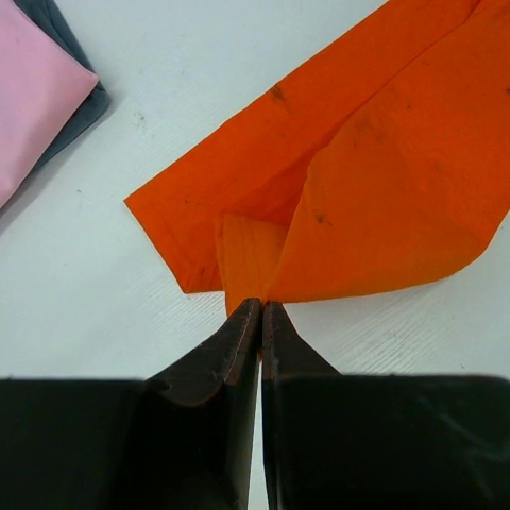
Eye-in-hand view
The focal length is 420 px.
**Of left or right, which half of the picture lacks the part of the orange cloth near (375, 170)?**
left

**Which side should I shove the orange cloth near (375, 170) from, right or left, so it slides out of the frame across the closer side edge?**
left

